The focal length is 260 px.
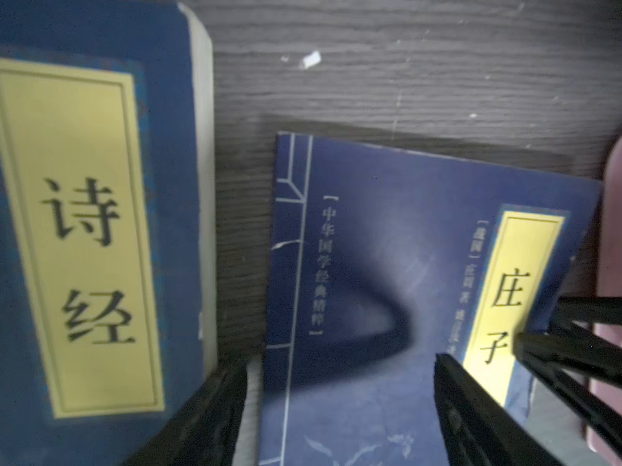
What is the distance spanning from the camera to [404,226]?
3.54 inches

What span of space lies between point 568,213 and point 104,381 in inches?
6.70

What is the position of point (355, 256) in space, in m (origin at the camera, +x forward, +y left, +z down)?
(0.092, -0.016, 0.007)

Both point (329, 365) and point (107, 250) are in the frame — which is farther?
point (329, 365)

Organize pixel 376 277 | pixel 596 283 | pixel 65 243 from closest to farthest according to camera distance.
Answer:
pixel 65 243, pixel 376 277, pixel 596 283

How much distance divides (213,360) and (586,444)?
9.99 inches

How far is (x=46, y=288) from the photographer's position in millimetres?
76

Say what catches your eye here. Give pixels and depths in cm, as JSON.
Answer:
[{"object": "thin blue book", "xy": [378, 262], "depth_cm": 9.3}, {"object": "thick blue book", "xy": [75, 225], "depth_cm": 7.3}]

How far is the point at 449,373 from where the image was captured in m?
0.084

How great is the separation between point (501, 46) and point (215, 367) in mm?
153

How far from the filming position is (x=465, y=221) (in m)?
0.091

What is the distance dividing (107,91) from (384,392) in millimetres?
130

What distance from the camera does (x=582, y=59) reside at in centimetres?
9.5

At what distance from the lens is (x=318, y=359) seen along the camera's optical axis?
101 mm

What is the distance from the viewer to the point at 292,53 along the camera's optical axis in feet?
0.264

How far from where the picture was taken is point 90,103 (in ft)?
0.216

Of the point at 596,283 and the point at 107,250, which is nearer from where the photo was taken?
the point at 107,250

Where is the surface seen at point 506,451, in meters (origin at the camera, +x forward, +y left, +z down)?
(0.059, -0.047, 0.049)
